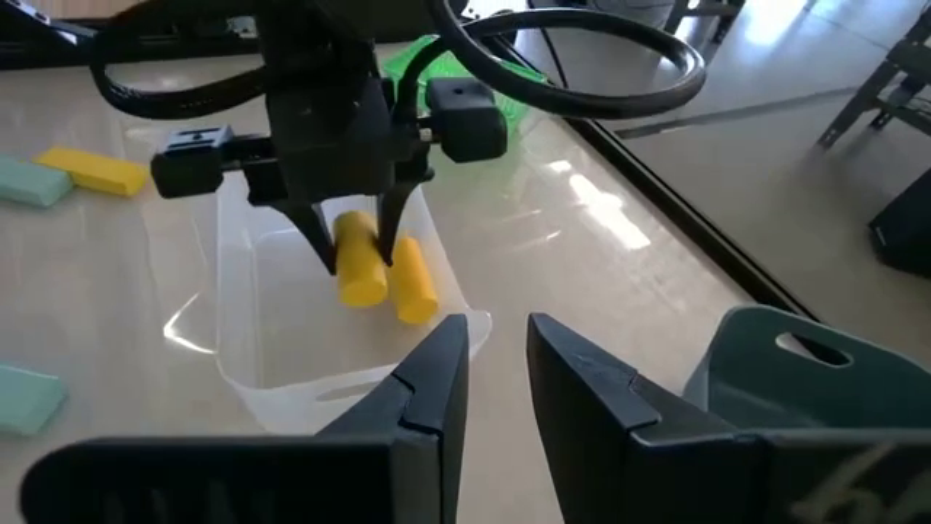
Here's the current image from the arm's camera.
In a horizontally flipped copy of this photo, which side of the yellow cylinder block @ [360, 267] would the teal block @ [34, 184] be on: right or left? Right
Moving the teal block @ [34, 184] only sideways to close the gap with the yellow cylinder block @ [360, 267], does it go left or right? Right
